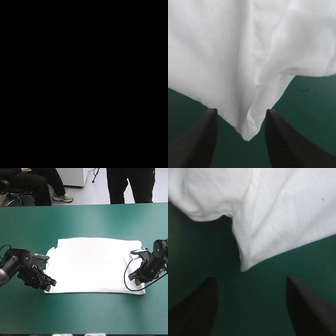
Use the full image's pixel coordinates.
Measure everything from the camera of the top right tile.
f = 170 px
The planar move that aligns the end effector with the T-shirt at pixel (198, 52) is four centimetres left and four centimetres up.
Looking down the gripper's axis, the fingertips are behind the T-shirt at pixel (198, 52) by four centimetres.
